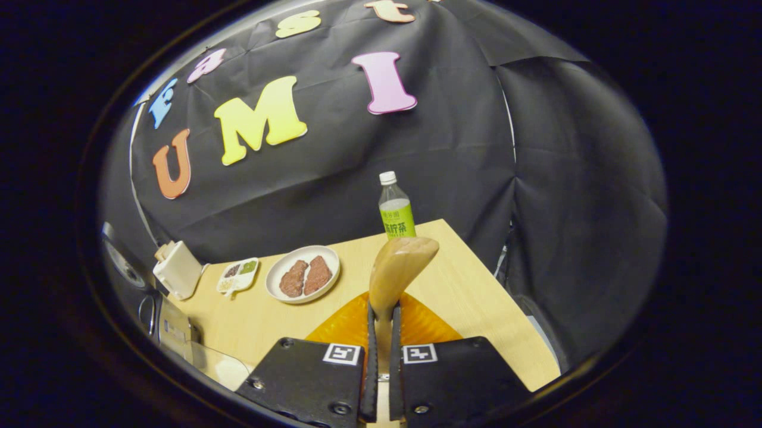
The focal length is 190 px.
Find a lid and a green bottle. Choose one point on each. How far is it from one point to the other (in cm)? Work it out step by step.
Lid: pixel (387, 176), depth ≈ 34.5 cm
Green bottle: pixel (395, 208), depth ≈ 35.0 cm
Gap across the image ≈ 7.0 cm
Depth gap = 35.0 − 34.5 = 0.5 cm
Total distance = √(gap across the image² + depth gap²) = √(7.0² + 0.5²) = 7.0 cm
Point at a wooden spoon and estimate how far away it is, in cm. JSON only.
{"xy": [406, 254], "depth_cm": 9.8}
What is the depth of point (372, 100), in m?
0.510
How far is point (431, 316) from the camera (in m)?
0.101
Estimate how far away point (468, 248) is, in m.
0.408
